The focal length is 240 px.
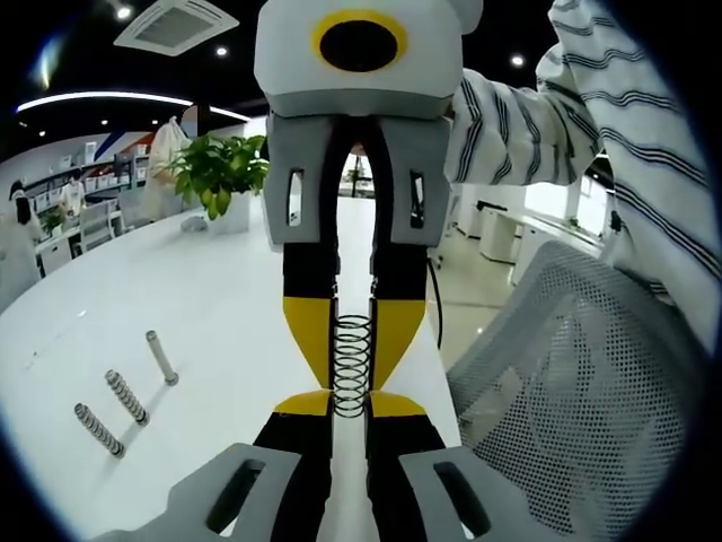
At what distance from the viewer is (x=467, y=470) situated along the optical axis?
43 millimetres

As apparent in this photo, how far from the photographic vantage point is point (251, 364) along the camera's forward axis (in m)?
0.214

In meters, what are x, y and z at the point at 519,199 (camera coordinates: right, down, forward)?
(2.842, -1.417, 3.248)

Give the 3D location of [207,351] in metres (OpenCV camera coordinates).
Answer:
(-0.163, 0.078, 0.218)

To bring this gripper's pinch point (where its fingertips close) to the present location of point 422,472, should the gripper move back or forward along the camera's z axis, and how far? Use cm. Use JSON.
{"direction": "back", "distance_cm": 7.0}

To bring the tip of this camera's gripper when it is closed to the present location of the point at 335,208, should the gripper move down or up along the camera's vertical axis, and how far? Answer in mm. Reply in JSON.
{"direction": "up", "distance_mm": 90}

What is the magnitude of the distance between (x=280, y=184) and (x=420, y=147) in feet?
0.205

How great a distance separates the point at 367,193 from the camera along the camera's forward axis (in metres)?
3.225

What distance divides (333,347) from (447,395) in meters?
0.157

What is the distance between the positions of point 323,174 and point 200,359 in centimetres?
22.8

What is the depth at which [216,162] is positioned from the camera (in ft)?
1.671

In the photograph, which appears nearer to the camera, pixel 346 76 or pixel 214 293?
pixel 346 76

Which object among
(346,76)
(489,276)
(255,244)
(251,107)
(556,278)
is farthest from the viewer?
(251,107)

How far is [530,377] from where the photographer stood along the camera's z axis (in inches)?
6.02

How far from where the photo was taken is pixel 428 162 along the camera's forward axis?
9.1 cm

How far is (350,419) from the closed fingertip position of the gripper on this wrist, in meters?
0.077

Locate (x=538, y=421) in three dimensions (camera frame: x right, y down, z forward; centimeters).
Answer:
(14.7, 11.3, 12.3)

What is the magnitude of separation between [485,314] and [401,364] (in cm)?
202.5

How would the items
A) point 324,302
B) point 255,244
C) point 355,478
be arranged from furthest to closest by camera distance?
1. point 255,244
2. point 355,478
3. point 324,302

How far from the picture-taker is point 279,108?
7.7 centimetres

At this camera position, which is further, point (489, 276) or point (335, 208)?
point (489, 276)

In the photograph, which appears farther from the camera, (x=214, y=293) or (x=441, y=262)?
(x=441, y=262)

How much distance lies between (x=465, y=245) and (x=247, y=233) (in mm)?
4087

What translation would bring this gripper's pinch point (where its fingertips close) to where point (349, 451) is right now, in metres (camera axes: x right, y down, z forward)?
(-0.008, 0.066, 0.028)

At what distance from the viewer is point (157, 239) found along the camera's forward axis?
606 millimetres

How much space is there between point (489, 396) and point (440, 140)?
21.8 cm

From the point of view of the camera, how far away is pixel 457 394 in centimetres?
20.8
